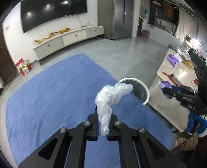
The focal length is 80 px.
Quick one: depth of the spot at (144,56) in m? Tell me briefly.
That's 1.36 metres.
From the camera, how far is the blue rug @ (51,98) in m? Tell me briefly.
It's roughly 0.24 metres from the lens.
What's the z-distance of the TV cabinet @ (67,38) from the camera in m? Tell me briefly.
Roughly 1.32 metres.
I want to know how far the spot at (154,57) is from the blue rug @ (51,98). Use m. Tell me briefly.
It's about 1.97 metres.
Which is closer: the spot at (97,28), the bin @ (137,87)? Tell me briefly.
The bin @ (137,87).
How far into the scene is the spot at (81,52), counting from the camera in m? Tell me briefly.
1.41 metres.
What's the 3D distance the TV cabinet @ (67,38) to the spot at (97,28) in m? Tell me briefly.
Approximately 0.85 metres.
